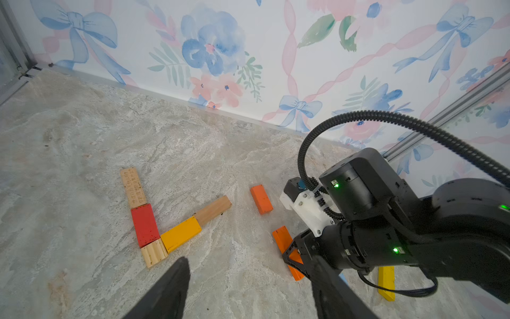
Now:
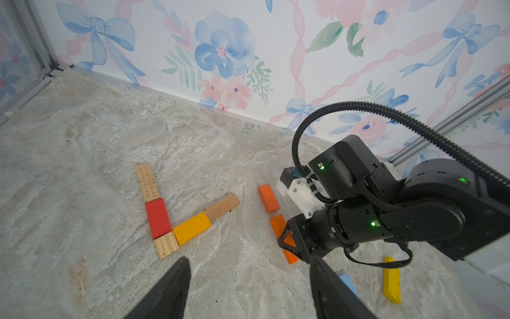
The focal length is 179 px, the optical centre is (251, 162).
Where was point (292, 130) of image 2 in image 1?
[285, 127]
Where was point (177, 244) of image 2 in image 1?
[165, 251]
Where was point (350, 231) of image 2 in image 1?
moved
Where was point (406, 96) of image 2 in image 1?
[400, 91]
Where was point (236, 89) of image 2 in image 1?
[226, 87]
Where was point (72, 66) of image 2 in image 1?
[51, 65]
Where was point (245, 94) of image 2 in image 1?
[236, 91]
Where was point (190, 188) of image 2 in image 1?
[179, 192]
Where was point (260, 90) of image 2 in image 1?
[252, 87]
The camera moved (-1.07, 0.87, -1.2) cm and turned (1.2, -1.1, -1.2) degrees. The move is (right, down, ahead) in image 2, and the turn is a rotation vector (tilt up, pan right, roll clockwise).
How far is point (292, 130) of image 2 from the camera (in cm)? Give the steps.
In image 1: (285, 127)
Lens distortion: small
Without the rotation = (285, 127) rotated by (-1.2, 1.1, 1.2) degrees = (289, 132)
Disparity in x = 289 - 292 = -3 px, too small to triangulate
Depth by eye ≈ 64.6 cm
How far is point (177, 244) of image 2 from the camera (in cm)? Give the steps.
In image 1: (165, 251)
Lens distortion: small, but non-square pixels can throw off triangulation
Depth by eye ≈ 29.0 cm
